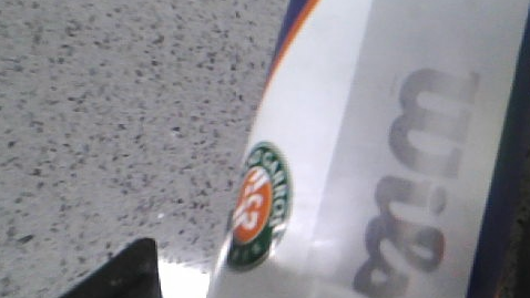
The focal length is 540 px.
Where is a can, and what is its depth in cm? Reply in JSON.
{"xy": [353, 293], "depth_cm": 11.2}
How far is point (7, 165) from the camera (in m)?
0.212
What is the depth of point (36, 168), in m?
0.210
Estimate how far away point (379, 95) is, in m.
0.120
